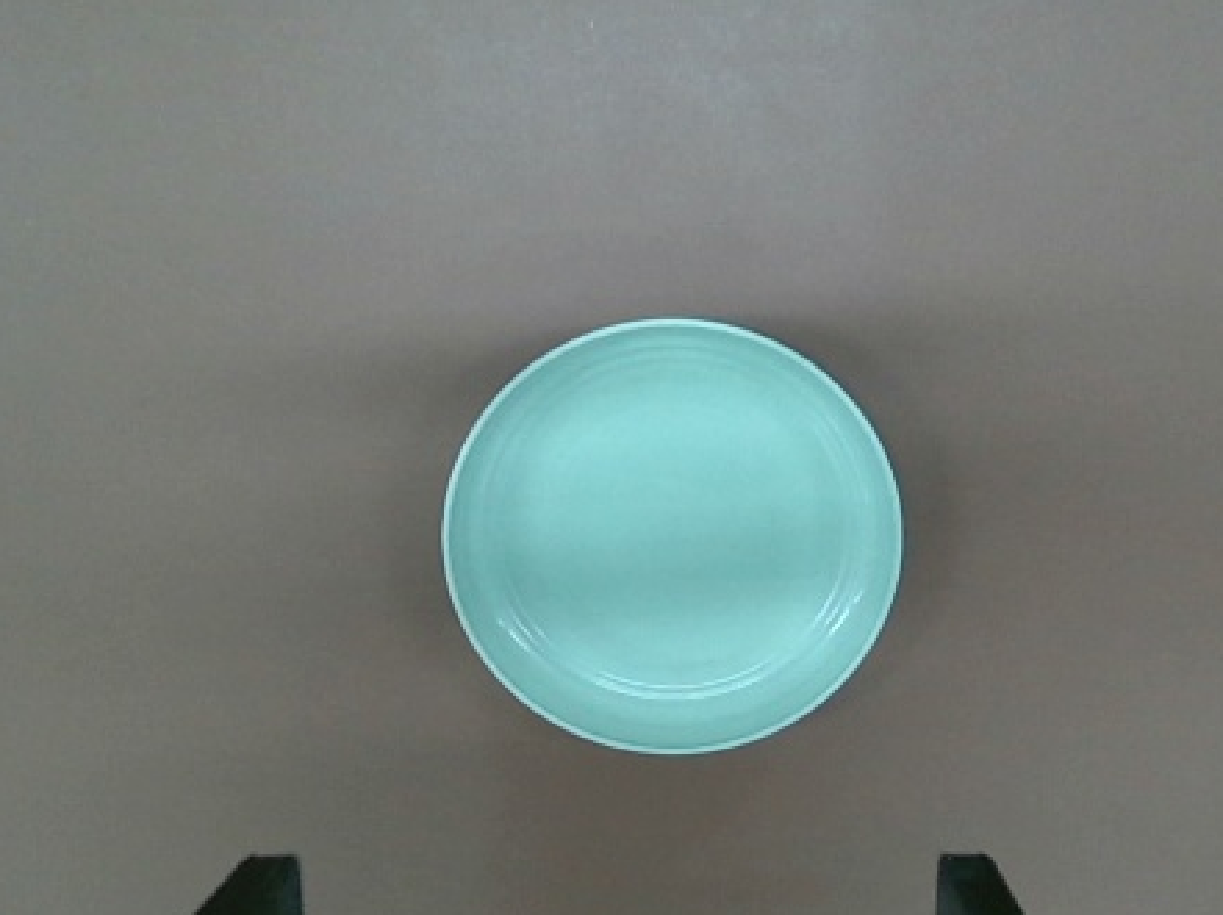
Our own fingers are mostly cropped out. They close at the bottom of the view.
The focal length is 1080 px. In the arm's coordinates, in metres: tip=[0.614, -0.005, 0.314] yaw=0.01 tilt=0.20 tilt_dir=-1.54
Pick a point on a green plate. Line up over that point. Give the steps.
Green plate: pixel (672, 528)
Spot straight below the gripper: (662, 407)
Offset right in the picture ≈ 0.003 m
Offset up in the picture ≈ -0.055 m
Picture right, in the arm's axes = (cos(yaw), sin(yaw)) = (cos(0.01), sin(0.01)) = (1.000, 0.010)
Picture up, in the arm's axes = (-sin(yaw), cos(yaw)) = (-0.010, 1.000)
Move = offset right · picture right + offset up · picture up = 0.003 · (1.000, 0.010) + (-0.055) · (-0.010, 1.000) = (0.004, -0.055) m
New position = tip + move = (0.614, -0.005) + (0.004, -0.055) = (0.618, -0.060) m
Length of the move = √(0.004² + (-0.055)²) = 0.055 m
Lined up to begin with (within 0.02 m)? 0.055 ≥ 0.02, so no
